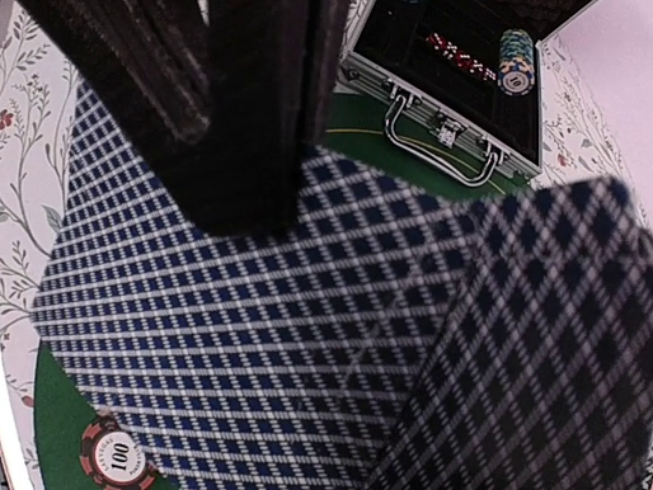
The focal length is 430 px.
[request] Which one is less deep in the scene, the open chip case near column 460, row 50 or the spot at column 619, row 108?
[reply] open chip case near column 460, row 50
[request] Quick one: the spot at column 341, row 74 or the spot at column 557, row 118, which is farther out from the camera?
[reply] spot at column 557, row 118
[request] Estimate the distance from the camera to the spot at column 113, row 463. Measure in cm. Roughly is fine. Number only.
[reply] 18
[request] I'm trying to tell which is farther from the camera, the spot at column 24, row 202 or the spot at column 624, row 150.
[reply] spot at column 624, row 150
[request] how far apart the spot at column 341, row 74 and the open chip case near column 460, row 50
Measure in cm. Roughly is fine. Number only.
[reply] 15
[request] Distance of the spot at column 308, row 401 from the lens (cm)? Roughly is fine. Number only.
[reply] 5
